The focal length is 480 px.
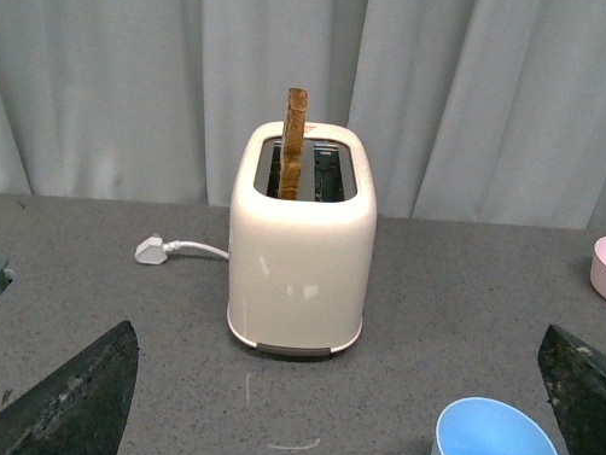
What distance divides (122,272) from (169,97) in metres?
0.25

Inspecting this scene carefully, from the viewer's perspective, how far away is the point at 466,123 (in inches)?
25.50

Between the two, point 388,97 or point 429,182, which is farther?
point 429,182

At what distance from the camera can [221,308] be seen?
526 mm

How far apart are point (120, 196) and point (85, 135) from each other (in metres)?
0.10

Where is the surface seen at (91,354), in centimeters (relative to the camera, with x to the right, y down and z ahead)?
(-3.8, 2.3, 8.4)

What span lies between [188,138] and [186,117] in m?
0.03

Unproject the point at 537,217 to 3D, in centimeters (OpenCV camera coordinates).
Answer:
(34.8, -1.4, 72.3)

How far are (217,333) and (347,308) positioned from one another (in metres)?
0.14

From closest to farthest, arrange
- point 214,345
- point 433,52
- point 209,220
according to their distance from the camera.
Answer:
1. point 214,345
2. point 433,52
3. point 209,220

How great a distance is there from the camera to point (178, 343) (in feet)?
1.56

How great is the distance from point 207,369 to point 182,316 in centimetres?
8.2

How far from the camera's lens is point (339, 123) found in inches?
26.79

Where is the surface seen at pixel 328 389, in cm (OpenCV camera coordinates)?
(2.4, 15.0, 44.0)

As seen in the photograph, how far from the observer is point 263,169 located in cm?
45.8

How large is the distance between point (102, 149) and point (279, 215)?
42.7 centimetres

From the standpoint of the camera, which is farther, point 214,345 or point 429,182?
point 429,182

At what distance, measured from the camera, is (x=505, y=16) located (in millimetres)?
579

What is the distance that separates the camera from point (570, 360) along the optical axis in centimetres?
9.0

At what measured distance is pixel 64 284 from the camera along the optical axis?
54.7 centimetres

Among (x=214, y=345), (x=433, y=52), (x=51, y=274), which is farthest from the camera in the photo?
(x=433, y=52)

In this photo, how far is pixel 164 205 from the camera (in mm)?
721

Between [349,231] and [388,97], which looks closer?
[349,231]
